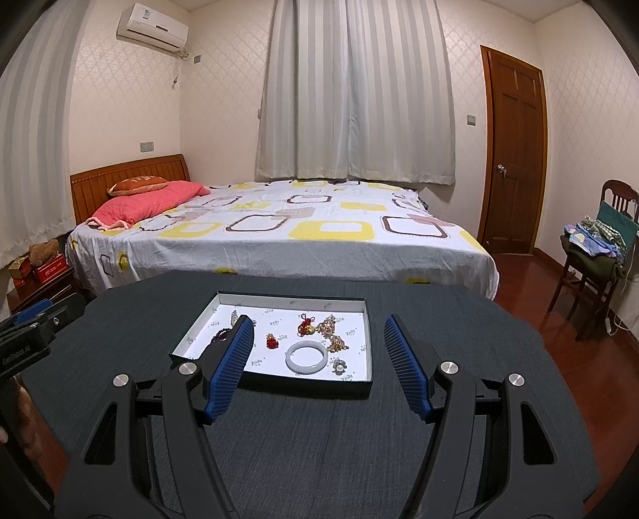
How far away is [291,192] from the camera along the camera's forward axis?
1521mm

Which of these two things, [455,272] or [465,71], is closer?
[455,272]

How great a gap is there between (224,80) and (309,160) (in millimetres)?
1201

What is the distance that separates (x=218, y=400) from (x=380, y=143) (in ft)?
6.525

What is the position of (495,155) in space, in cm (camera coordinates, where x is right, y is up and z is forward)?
(154.6, 89.8, 162.4)

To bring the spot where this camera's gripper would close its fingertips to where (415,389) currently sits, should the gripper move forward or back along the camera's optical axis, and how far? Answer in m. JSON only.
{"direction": "back", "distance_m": 0.057}

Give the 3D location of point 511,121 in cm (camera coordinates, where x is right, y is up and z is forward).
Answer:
(173.4, 122.7, 145.9)

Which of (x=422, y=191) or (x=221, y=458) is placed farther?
(x=422, y=191)

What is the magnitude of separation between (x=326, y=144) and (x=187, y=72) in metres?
1.712

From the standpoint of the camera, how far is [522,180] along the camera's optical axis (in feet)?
5.389

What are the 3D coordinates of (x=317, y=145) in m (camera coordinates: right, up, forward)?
(-0.015, 0.892, 1.825)

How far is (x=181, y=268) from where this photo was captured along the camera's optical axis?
2.483 feet

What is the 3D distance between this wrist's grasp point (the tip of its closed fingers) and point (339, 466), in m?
0.225

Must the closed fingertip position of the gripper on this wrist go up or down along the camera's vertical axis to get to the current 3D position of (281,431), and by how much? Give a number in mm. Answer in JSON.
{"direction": "down", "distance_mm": 189}

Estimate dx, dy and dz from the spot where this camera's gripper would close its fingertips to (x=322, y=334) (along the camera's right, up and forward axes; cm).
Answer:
(0.5, -10.5, 30.9)

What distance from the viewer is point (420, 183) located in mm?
1865

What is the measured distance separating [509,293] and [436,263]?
50.95 inches

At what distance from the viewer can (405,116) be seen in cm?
161.2

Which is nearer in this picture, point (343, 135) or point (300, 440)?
point (300, 440)

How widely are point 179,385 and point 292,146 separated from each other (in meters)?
2.070

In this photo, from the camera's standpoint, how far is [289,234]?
2.473 feet

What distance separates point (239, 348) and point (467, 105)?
7.698 ft

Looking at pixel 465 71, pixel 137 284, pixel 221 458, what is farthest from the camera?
pixel 465 71

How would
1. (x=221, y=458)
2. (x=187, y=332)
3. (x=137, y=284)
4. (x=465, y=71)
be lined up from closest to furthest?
(x=221, y=458) → (x=187, y=332) → (x=137, y=284) → (x=465, y=71)

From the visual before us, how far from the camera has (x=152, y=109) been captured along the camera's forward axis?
152.2cm

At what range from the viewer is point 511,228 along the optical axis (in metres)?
1.851

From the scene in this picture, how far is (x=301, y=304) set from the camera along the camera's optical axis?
501 millimetres
